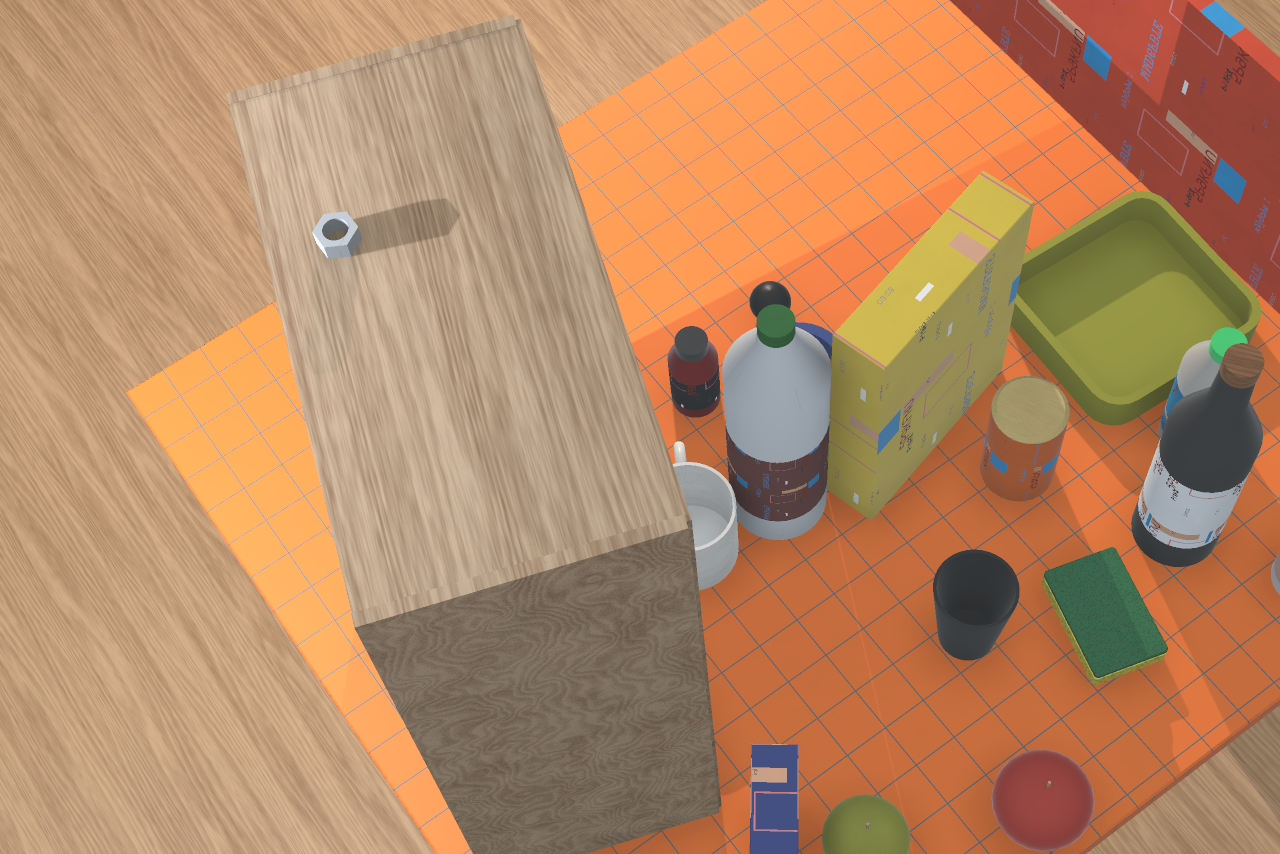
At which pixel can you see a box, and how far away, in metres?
(924, 344), 1.564 metres

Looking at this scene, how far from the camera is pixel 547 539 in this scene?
1.145 metres

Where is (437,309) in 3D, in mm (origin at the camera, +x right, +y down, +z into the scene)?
(-127, -74, 1224)

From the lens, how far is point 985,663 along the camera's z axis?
1.690m

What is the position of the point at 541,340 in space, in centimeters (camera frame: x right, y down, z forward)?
(-6.1, -5.4, 120.8)

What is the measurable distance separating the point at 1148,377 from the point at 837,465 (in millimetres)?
319

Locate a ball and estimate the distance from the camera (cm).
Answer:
[768,296], 183.3 cm

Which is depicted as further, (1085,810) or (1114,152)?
(1114,152)

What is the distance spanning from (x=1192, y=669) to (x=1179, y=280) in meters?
0.392

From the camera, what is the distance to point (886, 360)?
4.984ft

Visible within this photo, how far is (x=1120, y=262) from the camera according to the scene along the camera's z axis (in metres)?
1.866

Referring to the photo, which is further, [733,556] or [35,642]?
[35,642]

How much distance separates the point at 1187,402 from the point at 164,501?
168.3 cm

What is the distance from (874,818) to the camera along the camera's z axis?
1.567 m

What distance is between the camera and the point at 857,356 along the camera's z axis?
5.024 ft

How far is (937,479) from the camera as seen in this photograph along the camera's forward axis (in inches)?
69.91

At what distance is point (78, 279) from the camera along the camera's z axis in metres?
2.998

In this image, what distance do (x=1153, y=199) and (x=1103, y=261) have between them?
7.4 cm

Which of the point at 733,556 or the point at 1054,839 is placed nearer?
the point at 1054,839
